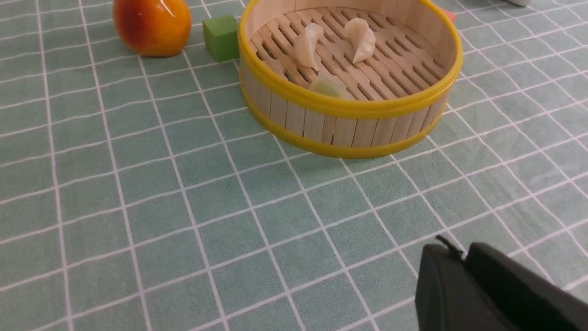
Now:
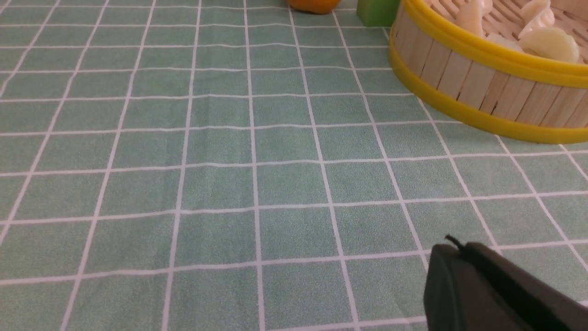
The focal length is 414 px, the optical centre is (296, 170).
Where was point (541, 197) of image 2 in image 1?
[377, 211]
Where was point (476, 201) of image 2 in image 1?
[327, 229]
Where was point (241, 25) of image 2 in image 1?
[93, 86]
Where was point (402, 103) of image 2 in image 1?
[259, 144]
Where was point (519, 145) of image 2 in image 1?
[359, 164]
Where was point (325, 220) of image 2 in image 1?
[205, 286]
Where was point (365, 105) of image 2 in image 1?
[227, 154]
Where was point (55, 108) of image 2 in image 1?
out of view
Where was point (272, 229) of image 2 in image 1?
[160, 309]
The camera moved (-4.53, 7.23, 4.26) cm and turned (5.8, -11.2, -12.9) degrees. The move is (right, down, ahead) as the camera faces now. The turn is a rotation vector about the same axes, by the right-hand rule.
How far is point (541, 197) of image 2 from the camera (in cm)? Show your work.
In image 1: (377, 211)
Lens distortion: small
Without the rotation = (377, 211) rotated by (-5.8, 11.2, 12.9) degrees = (450, 285)
Parallax in x = 450 - 541 = -91 px
Pixels from centre = 450 - 296 = 154 px
Depth = (focal length × move right - pixels from centre × move ahead) / parallax = (414 × (-4.53) - 154 × 4.26) / (-91) = (-1875.42 - 656.04) / (-91) = -2531.46 / (-91) = 27.8 cm
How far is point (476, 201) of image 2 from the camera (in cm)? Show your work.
In image 1: (327, 229)
Lens distortion: small
Without the rotation = (327, 229) rotated by (-5.8, 11.2, 12.9) degrees = (392, 290)
Parallax in y = 290 - 201 = 89 px
Pixels from centre = 290 - 170 = 120 px
Depth = (focal length × move down - pixels from centre × move ahead) / parallax = (414 × 7.23 - 120 × 4.26) / 89 = (2993.22 - 511.2) / 89 = 2482.02 / 89 = 27.9 cm
